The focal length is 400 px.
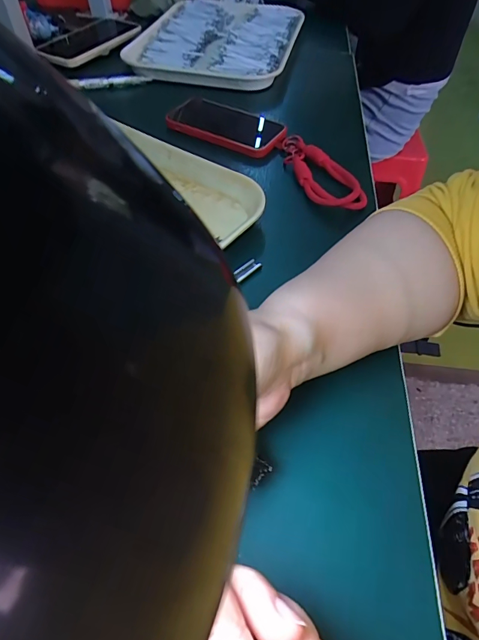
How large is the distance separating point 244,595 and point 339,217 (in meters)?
0.33

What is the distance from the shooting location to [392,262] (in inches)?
9.45

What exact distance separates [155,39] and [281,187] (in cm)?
40.1

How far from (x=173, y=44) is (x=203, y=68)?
79 millimetres

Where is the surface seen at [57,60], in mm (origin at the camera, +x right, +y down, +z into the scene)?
(-254, -361, 556)

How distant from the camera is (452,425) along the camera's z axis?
42.32 inches

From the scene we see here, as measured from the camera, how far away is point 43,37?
24.74 inches

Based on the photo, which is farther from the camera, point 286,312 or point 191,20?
point 191,20

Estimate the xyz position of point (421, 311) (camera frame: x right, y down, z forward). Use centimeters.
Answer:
(11.4, -0.5, 24.6)

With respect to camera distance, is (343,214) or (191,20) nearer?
(343,214)

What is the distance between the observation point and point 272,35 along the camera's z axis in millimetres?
623

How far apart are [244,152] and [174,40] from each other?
0.30 metres

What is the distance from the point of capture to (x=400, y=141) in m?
1.01

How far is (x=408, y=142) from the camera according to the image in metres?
1.02

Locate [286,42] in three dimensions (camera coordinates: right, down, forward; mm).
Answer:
(73, -433, 616)

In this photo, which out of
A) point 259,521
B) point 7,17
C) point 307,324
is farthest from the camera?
point 7,17

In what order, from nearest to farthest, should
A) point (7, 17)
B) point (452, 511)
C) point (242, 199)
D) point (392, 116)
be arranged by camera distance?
point (452, 511)
point (242, 199)
point (7, 17)
point (392, 116)

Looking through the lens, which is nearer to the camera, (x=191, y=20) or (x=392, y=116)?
(x=191, y=20)

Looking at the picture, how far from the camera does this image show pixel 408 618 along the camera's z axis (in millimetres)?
190

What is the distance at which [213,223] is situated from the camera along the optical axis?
0.38m

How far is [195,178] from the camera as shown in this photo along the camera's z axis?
393mm

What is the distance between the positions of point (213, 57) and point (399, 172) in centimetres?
74.7

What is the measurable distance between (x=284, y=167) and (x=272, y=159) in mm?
22
